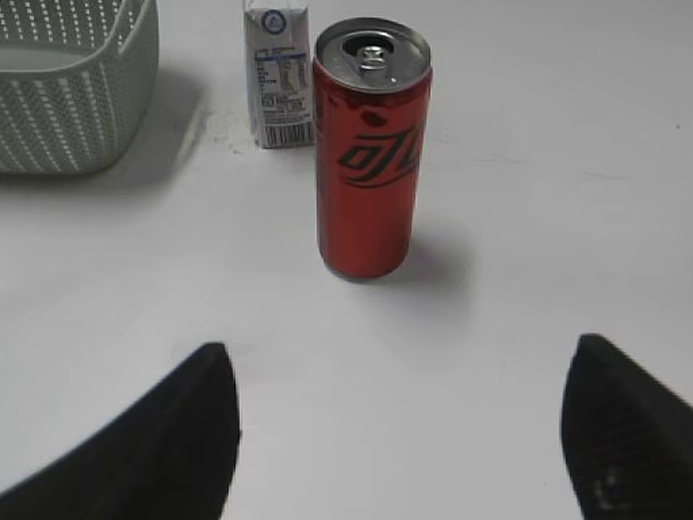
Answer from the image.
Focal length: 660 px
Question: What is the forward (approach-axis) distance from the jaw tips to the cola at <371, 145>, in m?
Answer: 0.193 meters

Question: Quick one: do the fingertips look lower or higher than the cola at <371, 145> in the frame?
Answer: Lower

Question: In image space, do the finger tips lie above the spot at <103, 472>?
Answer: Yes

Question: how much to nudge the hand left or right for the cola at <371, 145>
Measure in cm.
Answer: Left 1.2 centimeters

